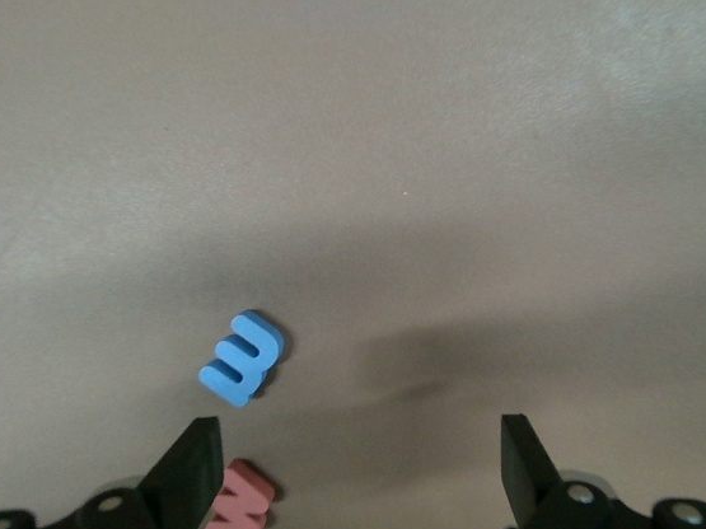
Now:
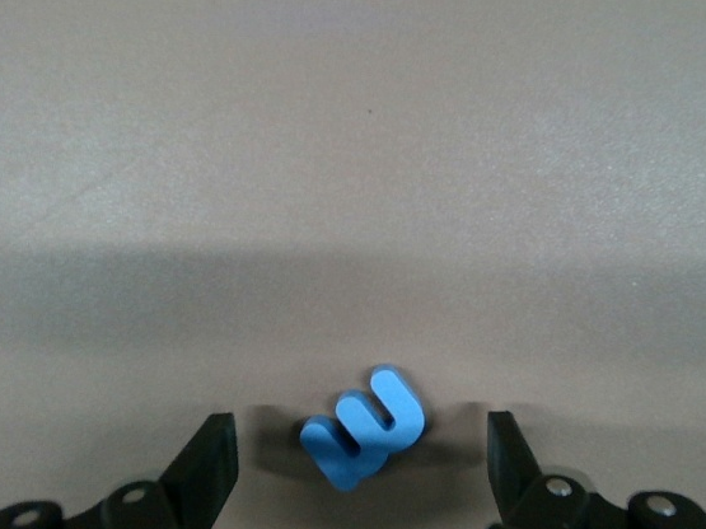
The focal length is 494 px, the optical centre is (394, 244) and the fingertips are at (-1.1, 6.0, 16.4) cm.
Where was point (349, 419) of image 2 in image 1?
[226, 356]
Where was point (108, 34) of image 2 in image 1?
out of view
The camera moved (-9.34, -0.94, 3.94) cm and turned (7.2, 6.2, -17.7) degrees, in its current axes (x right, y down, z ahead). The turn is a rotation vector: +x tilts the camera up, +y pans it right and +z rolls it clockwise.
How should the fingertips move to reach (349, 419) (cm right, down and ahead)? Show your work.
Match in image 1: (226, 356)
Lens distortion: small
Corrected for the turn = (226, 356) rotated by (-7.2, -6.2, 17.7) degrees = (119, 359)
Shift in x = 119 - 349 = -230 px
Pixels from centre = 119 - 394 = -275 px
Depth = (focal length × move right - pixels from centre × move ahead) / shift = (494 × (-9.34) - (-275) × 3.94) / (-230) = (-4613.96 - (-1083.5)) / (-230) = -3530.46 / (-230) = 15.3 cm
Right of the camera = (x - centre x) × depth / focal length = (349 - 394) × 15.3 / 494 = -1.4 cm
Down from the camera = (y - centre y) × depth / focal length = (419 - 244) × 15.3 / 494 = 5.4 cm
From the fingertips = (right, down, depth) - fingertips = (-1.4, 5.4, 15.3) - (-1.1, 6.0, 16.4) = (-0.3, -0.6, -1.1) cm
Between the fingers? yes
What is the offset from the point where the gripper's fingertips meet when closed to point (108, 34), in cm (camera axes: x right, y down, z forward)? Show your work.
Match in image 1: out of view, so can't triangulate
Estimated depth ≈ 16.2 cm
Right of the camera ≈ -9.5 cm
Down from the camera ≈ -7.0 cm
From the fingertips = (right, down, depth) - fingertips = (-9.5, -7.0, 16.2) - (-1.1, 6.0, 16.4) = (-8.4, -13.0, -0.2) cm
Between the fingers? no
